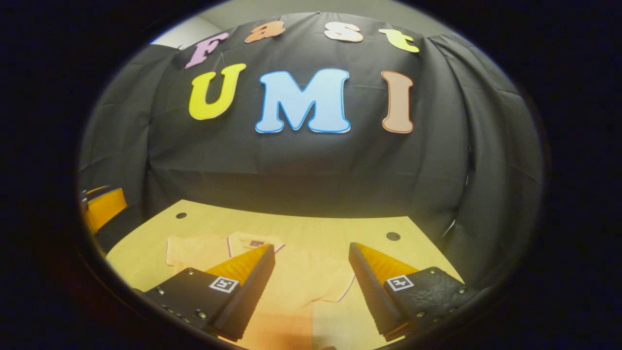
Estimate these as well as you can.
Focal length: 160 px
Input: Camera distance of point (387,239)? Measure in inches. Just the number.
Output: 17.9
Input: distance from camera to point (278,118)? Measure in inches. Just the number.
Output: 21.4
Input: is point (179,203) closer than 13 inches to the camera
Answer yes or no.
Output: no
